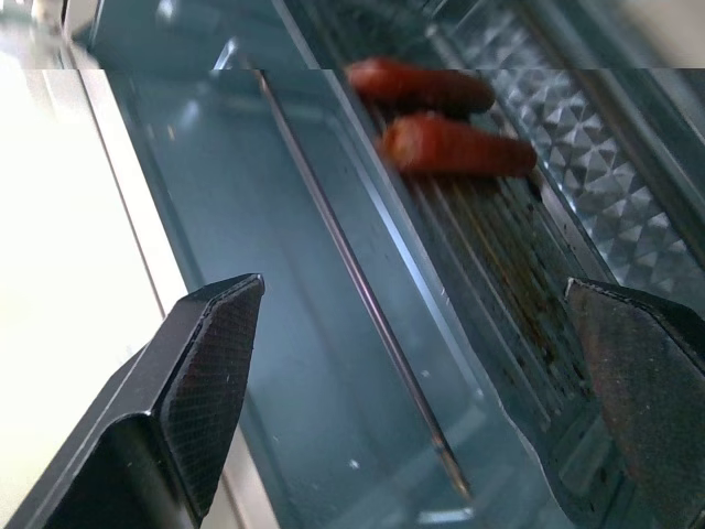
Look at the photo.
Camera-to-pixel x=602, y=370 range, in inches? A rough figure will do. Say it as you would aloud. Three inches
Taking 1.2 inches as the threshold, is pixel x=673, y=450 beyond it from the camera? Yep
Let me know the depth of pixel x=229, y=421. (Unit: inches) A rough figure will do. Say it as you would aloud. Three inches
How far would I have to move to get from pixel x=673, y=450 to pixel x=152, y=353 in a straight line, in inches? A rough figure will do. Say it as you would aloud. Three inches
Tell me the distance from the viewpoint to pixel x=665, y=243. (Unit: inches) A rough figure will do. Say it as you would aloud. Eleven inches
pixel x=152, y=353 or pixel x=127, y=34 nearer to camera Pixel x=152, y=353
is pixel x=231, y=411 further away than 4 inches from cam Nope
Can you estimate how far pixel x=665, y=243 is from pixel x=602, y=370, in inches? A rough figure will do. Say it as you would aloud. Ten inches
